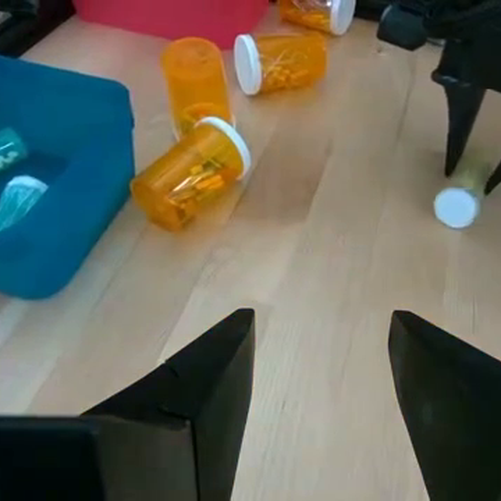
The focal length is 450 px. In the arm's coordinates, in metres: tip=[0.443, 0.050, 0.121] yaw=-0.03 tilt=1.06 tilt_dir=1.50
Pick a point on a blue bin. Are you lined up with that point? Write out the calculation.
Blue bin: pixel (57, 209)
Spot straight below the gripper: (286, 475)
Error right in the picture ~ -0.119 m
Error up in the picture ~ 0.106 m
Picture right, in the arm's axes = (cos(yaw), sin(yaw)) = (cos(-0.03), sin(-0.03)) = (1.000, -0.030)
Picture up, in the arm's axes = (-sin(yaw), cos(yaw)) = (0.030, 1.000)
Move = error right * picture right + error up * picture up = -0.119 * (1.000, -0.030) + 0.106 * (0.030, 1.000) = (-0.116, 0.110) m
New position = tip + move = (0.443, 0.050) + (-0.116, 0.110) = (0.327, 0.160) m
Length of the move = sqrt((-0.116)**2 + 0.110**2) = 0.160 m
Lined up (within 0.02 m)? 0.160 >= 0.02, so no
